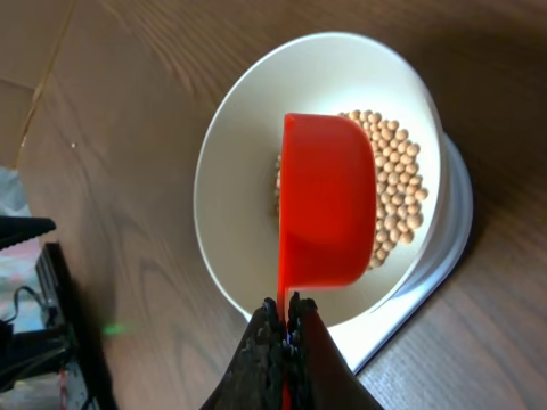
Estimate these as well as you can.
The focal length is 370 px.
The estimated length of the scoop at pixel (327, 158) is 0.050 metres.
The distance separating the scoop at pixel (327, 158) and the bowl at pixel (332, 73) is roughly 0.151 metres.
